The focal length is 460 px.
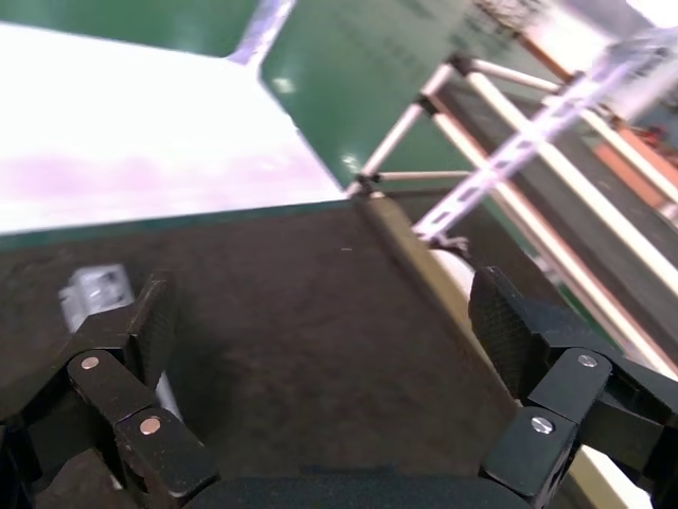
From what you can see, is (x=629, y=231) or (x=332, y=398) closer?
(x=332, y=398)

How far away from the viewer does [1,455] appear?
0.078 meters

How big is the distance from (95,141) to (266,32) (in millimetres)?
456

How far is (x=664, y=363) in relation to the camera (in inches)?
33.72

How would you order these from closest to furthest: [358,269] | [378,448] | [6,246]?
[6,246] < [378,448] < [358,269]

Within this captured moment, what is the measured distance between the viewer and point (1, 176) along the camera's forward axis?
0.427m

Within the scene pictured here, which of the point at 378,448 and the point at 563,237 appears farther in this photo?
the point at 563,237

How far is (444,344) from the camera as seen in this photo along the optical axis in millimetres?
453

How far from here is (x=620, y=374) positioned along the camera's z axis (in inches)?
4.38

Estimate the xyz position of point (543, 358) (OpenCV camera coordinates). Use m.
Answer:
(0.051, 0.026, 0.120)

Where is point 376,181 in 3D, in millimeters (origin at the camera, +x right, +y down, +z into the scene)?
(103, -206, 1328)

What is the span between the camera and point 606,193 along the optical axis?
121.2cm

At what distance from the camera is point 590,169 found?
129.4 centimetres

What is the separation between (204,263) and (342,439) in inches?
6.54

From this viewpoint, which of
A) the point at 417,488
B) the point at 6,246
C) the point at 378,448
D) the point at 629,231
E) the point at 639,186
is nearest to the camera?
the point at 417,488

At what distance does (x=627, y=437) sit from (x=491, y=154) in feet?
3.323

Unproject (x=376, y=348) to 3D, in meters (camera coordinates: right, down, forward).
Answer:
(0.032, 0.081, 0.403)

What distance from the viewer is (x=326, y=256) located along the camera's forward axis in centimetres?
43.9

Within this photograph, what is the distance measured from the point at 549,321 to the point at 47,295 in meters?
0.276

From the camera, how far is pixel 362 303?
16.82 inches

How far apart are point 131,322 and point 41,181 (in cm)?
42.8

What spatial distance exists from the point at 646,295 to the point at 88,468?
3.144 ft
